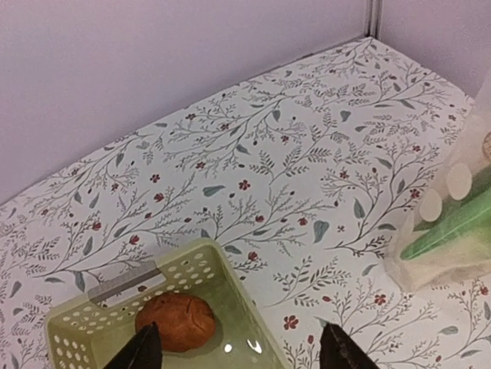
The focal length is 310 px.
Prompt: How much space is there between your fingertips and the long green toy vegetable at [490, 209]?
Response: Distance is 244 mm.

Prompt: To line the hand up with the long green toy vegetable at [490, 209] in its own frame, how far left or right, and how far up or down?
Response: The gripper should go 214 mm right and 22 mm down.

